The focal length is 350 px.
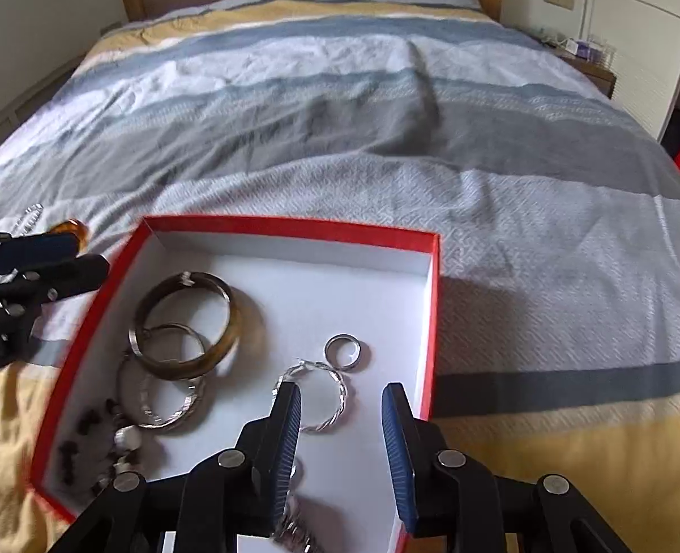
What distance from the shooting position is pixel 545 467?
0.135m

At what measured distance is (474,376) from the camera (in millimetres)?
171

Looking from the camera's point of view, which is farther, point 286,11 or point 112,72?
point 286,11

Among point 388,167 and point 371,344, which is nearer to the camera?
point 371,344

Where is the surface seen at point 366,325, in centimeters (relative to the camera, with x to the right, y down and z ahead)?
(1.5, 2.8, 19.9)

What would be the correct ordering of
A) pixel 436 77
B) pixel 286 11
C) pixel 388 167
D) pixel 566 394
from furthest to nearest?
pixel 286 11 > pixel 436 77 > pixel 388 167 > pixel 566 394

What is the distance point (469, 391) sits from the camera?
0.167 m

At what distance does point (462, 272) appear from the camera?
21.2cm

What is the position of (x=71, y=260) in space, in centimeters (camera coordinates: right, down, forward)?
(-12.6, -1.0, 12.8)

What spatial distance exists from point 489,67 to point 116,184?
59.0 cm

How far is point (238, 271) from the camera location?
230mm

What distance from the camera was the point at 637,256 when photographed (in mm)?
206

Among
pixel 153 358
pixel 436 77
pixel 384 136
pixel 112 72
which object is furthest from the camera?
pixel 112 72

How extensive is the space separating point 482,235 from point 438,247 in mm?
64

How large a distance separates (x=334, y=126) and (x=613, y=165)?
1.023 feet

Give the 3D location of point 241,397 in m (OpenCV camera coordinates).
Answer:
(-0.054, 0.066, 0.178)

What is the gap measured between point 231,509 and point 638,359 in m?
0.236

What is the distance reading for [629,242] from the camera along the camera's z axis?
0.706 feet

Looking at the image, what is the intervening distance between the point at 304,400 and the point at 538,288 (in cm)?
16.1

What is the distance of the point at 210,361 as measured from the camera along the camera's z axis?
0.183 meters

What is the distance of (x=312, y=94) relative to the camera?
0.405 metres

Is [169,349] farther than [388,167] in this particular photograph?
No

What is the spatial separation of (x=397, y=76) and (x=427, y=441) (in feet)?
1.559
